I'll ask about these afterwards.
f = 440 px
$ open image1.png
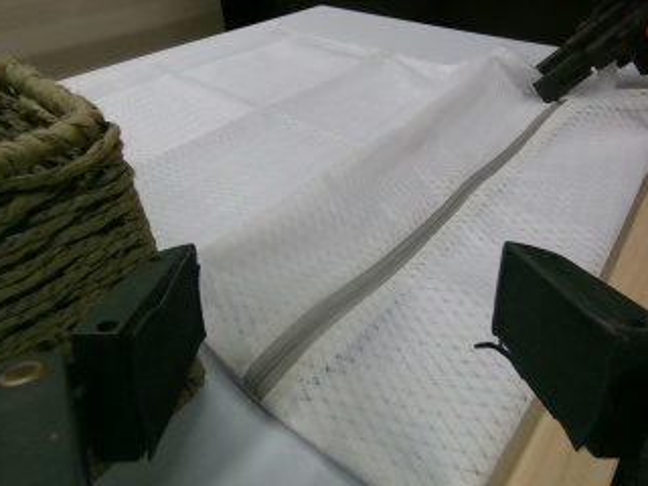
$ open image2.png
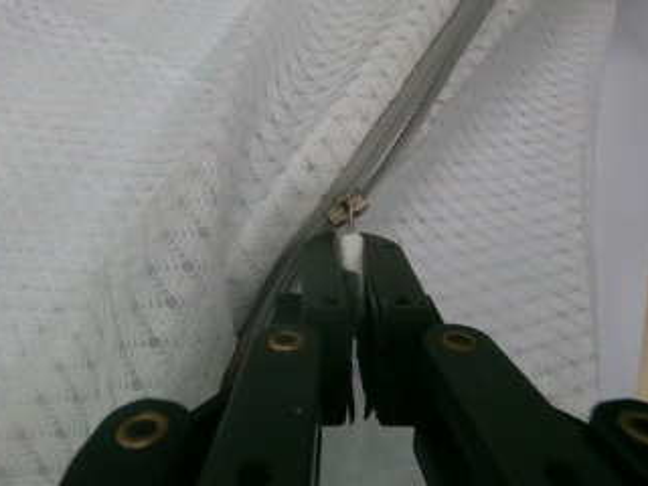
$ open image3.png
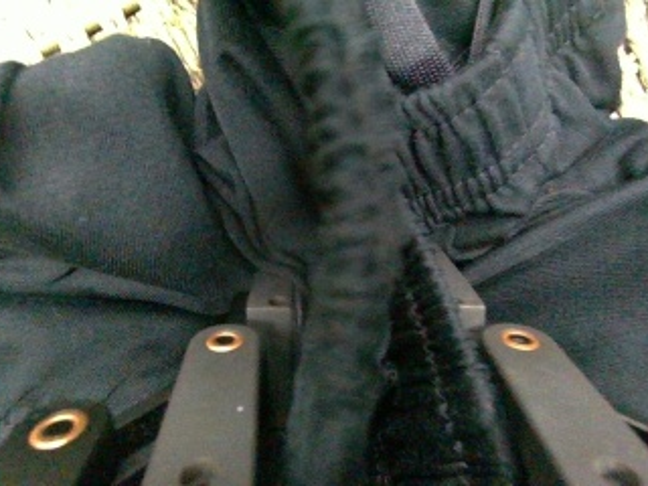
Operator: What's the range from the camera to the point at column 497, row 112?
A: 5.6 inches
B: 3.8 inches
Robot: B: 3.8 inches
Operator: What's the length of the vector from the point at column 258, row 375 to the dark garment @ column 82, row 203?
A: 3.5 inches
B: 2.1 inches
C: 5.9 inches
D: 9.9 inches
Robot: B: 2.1 inches
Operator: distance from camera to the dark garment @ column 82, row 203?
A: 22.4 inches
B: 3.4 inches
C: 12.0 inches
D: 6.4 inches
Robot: B: 3.4 inches
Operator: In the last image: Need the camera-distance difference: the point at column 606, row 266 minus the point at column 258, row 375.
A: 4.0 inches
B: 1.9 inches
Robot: B: 1.9 inches
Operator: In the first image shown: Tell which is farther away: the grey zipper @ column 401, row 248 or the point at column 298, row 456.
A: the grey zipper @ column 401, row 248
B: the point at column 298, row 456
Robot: A: the grey zipper @ column 401, row 248
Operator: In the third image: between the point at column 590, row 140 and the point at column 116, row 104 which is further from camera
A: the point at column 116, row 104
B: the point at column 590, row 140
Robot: B: the point at column 590, row 140
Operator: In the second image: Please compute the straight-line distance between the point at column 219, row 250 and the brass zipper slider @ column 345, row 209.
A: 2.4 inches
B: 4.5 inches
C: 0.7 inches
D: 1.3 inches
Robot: D: 1.3 inches
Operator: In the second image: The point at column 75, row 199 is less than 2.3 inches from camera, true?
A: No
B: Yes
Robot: A: No
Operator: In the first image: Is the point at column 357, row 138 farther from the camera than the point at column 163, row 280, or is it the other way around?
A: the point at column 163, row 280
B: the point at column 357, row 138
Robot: B: the point at column 357, row 138
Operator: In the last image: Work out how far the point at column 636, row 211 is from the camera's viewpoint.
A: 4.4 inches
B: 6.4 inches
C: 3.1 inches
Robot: A: 4.4 inches
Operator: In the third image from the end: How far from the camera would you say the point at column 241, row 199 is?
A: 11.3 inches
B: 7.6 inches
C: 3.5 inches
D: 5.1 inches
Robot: A: 11.3 inches
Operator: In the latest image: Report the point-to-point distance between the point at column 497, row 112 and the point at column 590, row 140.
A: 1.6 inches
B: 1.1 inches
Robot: A: 1.6 inches
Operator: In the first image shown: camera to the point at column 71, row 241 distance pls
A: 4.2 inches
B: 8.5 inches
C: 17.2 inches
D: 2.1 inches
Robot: A: 4.2 inches
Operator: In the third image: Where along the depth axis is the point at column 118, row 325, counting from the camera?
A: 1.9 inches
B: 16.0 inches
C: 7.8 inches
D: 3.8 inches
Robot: D: 3.8 inches
